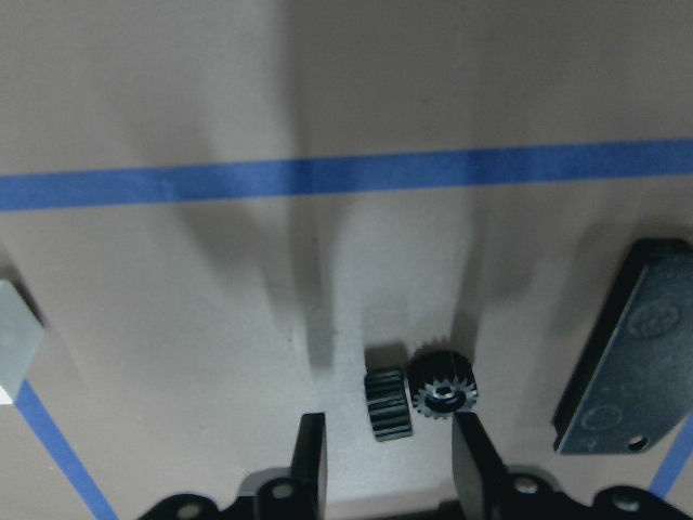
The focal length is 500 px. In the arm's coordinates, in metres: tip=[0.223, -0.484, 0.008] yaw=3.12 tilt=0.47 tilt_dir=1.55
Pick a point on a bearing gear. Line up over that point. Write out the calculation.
Bearing gear: at (425, 393)
Going straight down, the gripper lands at: (387, 426)
Offset right in the picture ≈ 0.012 m
Offset up in the picture ≈ 0.013 m
Picture right, in the arm's axes = (cos(yaw), sin(yaw)) = (cos(3.12), sin(3.12)) = (-1.000, 0.022)
Picture up, in the arm's axes = (-sin(yaw), cos(yaw)) = (-0.022, -1.000)
Move = offset right × picture right + offset up × picture up = 0.012 × (-1.000, 0.022) + 0.013 × (-0.022, -1.000) = (-0.012, -0.013) m
New position = tip + move = (0.223, -0.484) + (-0.012, -0.013) = (0.211, -0.497) m
Length of the move = √((-0.012)² + (-0.013)²) = 0.018 m
Already lined up (within 0.02 m)? 0.018 < 0.02, so yes
